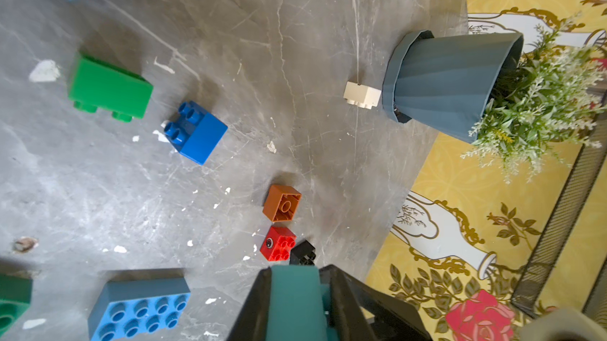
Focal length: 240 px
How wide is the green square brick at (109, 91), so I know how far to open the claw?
Approximately 0.8 in.
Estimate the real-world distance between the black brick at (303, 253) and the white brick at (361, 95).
Looks like 8.4 in.
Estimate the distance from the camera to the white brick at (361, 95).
That's 11.3 in.
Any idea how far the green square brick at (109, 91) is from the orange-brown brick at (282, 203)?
Best guess: 7.1 in.
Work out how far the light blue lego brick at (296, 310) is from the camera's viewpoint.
I'd estimate 3.0 in.
